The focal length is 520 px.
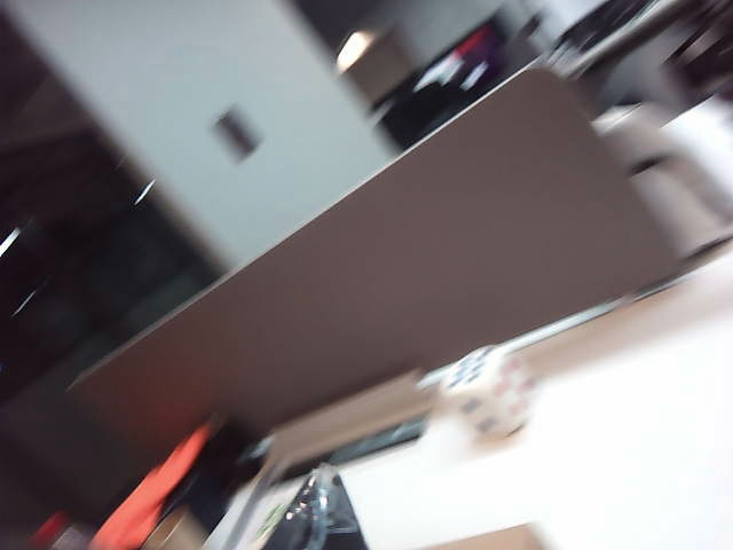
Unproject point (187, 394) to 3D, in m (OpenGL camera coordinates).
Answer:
(-0.367, -0.240, -1.033)

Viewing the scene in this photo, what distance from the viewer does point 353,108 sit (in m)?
2.473

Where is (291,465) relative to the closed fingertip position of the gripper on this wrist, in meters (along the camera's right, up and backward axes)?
(-0.138, -0.310, -0.847)

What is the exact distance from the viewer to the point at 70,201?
4722 mm

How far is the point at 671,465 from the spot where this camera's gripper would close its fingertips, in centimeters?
47.7

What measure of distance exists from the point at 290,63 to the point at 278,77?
0.083 metres

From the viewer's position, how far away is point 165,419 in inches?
42.86

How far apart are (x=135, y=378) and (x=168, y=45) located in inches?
71.86

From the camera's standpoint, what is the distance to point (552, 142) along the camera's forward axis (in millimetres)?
629

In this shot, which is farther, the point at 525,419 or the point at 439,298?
the point at 439,298

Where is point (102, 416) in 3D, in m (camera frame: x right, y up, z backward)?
(-0.590, -0.312, -1.143)

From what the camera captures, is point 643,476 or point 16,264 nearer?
point 643,476

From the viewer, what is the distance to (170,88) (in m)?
2.346

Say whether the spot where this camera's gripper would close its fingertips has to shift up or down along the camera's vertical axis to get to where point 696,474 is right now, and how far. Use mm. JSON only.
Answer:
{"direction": "down", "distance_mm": 133}

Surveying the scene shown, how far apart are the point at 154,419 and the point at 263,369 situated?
33.4 cm

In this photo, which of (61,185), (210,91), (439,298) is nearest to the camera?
(439,298)

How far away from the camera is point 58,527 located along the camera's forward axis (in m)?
0.829

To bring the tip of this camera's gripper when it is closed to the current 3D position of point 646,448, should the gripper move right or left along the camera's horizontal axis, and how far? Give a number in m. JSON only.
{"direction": "right", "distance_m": 0.268}

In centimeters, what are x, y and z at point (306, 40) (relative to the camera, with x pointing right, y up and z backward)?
(-30.8, 107.4, -241.5)

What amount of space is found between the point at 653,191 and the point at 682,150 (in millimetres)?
61

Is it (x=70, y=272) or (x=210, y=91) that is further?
(x=70, y=272)

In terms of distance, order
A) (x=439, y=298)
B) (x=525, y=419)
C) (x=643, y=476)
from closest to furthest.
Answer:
(x=643, y=476)
(x=525, y=419)
(x=439, y=298)

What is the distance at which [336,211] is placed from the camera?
2.454 ft

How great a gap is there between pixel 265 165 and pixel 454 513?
2.094 meters

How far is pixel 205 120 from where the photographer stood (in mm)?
2383

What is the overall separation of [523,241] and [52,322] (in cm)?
467.2

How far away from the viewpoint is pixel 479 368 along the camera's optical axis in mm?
647
